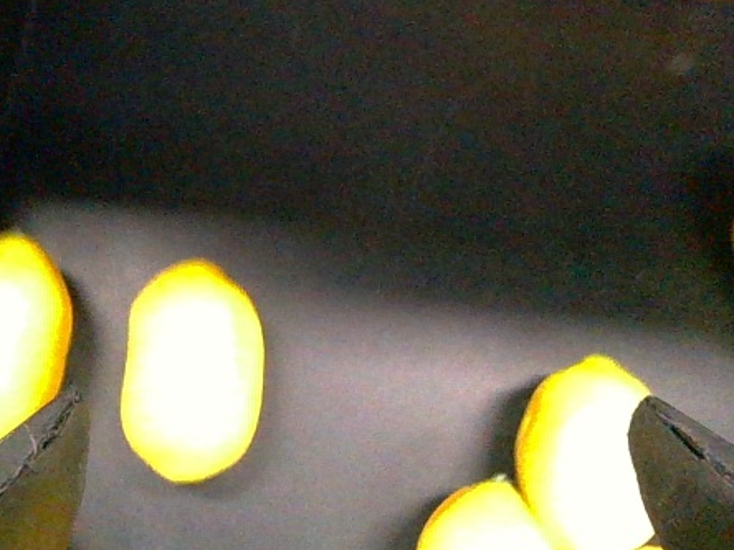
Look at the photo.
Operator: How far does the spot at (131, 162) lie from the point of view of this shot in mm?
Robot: about 302 millimeters
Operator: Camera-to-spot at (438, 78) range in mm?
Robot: about 346 millimeters
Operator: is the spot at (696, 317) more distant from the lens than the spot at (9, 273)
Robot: yes
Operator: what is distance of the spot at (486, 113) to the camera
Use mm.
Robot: about 344 millimeters
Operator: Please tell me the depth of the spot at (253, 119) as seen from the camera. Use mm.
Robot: about 321 millimeters
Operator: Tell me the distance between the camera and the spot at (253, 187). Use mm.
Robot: about 309 millimeters
